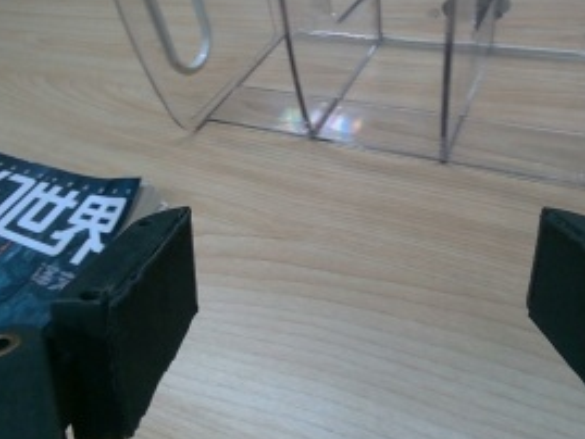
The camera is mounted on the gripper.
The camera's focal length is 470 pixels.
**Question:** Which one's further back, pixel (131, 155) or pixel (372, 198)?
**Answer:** pixel (131, 155)

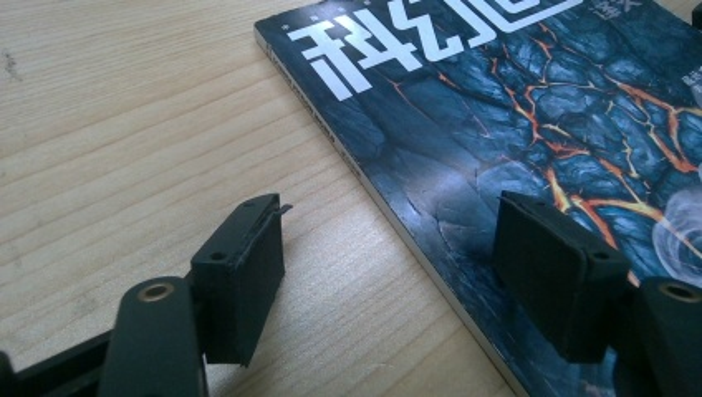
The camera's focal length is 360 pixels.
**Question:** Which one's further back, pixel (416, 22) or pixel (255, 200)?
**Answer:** pixel (416, 22)

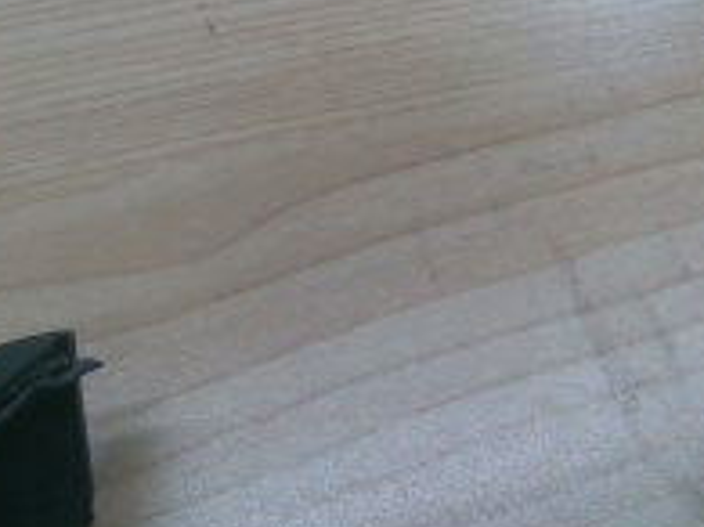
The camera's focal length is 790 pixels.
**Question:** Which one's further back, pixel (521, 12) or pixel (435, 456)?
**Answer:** pixel (521, 12)

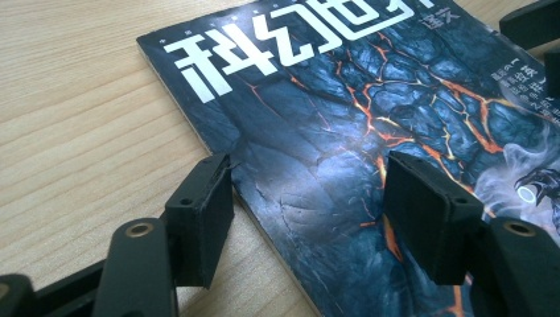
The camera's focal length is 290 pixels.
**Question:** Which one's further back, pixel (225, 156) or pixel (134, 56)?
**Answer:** pixel (134, 56)

